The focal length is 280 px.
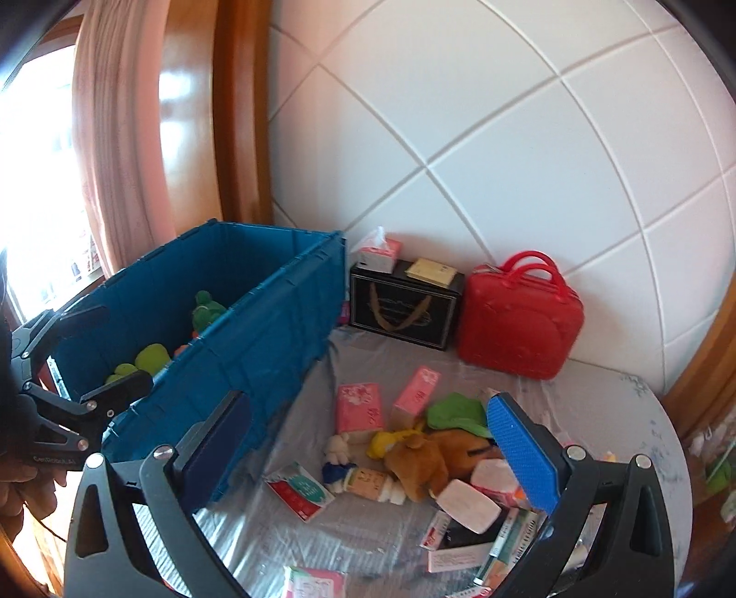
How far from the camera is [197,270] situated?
64.0 cm

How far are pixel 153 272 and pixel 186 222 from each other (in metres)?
0.381

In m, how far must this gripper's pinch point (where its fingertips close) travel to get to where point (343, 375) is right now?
0.534

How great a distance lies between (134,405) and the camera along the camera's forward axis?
19.9 cm

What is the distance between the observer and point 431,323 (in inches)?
27.38

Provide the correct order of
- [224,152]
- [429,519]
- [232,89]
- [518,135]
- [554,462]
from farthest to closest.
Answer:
[224,152] → [232,89] → [518,135] → [429,519] → [554,462]

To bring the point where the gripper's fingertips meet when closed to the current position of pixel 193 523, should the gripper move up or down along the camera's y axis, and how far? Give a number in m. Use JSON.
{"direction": "down", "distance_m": 0.017}

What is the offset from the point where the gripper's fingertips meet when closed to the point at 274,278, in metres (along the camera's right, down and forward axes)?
(-0.141, -0.084, 0.275)

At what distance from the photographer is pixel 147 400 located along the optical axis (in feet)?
0.699

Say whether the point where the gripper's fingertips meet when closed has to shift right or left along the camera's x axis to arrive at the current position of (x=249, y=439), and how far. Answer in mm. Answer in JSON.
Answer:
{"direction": "left", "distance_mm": 188}

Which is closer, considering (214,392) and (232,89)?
(214,392)

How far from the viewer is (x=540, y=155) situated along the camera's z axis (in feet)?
1.590

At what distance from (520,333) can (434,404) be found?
249 millimetres

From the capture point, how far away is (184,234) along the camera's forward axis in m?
0.587

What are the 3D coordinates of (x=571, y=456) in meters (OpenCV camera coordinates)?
(0.064, 0.046, 0.063)

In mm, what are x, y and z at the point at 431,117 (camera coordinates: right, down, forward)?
(149, -452, 537)

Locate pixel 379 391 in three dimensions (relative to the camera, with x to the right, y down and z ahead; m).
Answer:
(0.023, 0.165, 0.564)

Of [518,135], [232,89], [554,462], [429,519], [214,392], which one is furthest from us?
[232,89]

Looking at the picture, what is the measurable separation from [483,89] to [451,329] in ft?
1.967

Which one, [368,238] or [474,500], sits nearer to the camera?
[474,500]

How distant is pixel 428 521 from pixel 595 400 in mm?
565

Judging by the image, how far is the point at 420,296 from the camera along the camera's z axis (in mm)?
667

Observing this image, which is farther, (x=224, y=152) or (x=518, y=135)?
(x=224, y=152)

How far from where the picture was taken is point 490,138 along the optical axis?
51.4 cm

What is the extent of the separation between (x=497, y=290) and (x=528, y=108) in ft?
1.435

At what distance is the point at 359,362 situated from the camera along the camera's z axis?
689 mm

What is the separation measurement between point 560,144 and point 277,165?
2.551 ft
